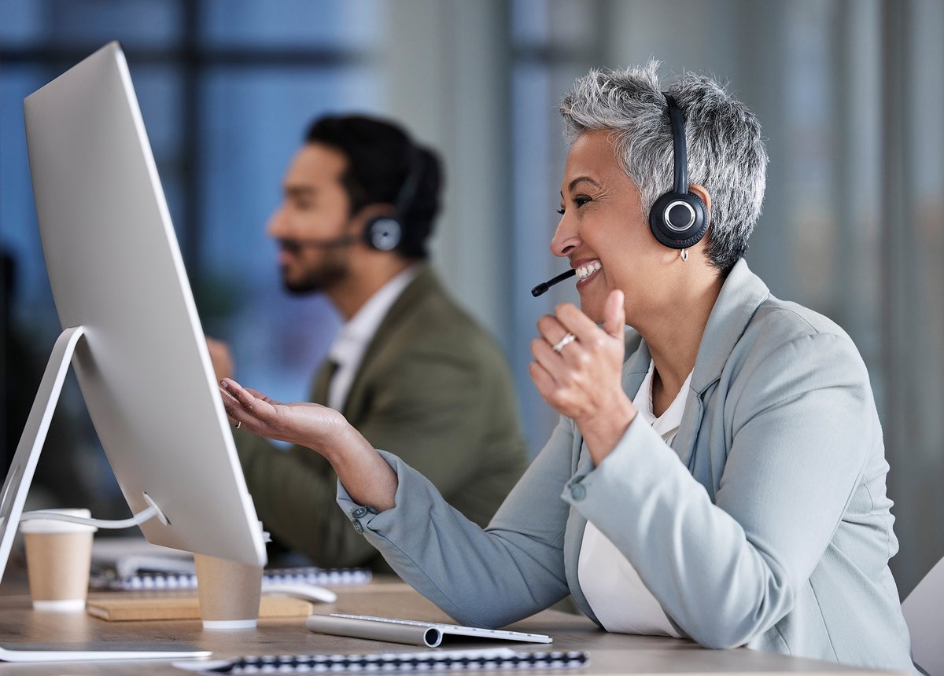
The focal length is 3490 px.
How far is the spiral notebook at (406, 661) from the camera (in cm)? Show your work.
Opposite edges: (175, 666), (589, 656)
Actual size ~ 39.2 cm
Size in the image = sqrt((589 - 175)**2 + (666 - 656)**2) = 414 px
Depth = focal length * actual size / size in the image = 3490 * 39.2 / 414 = 330.5 cm
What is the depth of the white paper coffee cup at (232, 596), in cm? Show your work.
Opposite edges: (224, 559), (224, 630)
Actual size ~ 7.5 cm
Size in the image = 630 - 559 = 71 px
Depth = focal length * actual size / size in the image = 3490 * 7.5 / 71 = 368.7 cm
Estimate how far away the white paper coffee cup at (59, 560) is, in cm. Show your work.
Opposite edges: (58, 521), (58, 611)
Actual size ~ 10.3 cm
Size in the image = 611 - 521 = 90 px
Depth = focal length * actual size / size in the image = 3490 * 10.3 / 90 = 399.4 cm
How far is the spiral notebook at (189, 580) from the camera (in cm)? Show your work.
Opposite edges: (91, 581), (371, 576)
Actual size ~ 33.8 cm
Size in the image = sqrt((371 - 91)**2 + (581 - 576)**2) = 280 px
Depth = focal length * actual size / size in the image = 3490 * 33.8 / 280 = 421.3 cm
